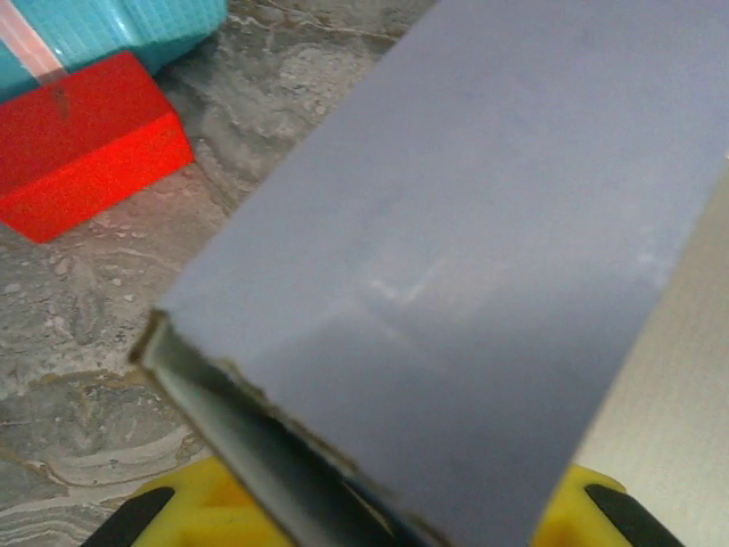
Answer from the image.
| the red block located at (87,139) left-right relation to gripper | left |
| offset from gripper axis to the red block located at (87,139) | left by 3 in / up by 2 in |
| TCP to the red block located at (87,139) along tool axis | 3 in |
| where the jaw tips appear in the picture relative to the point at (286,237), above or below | below |
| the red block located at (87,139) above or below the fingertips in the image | above |
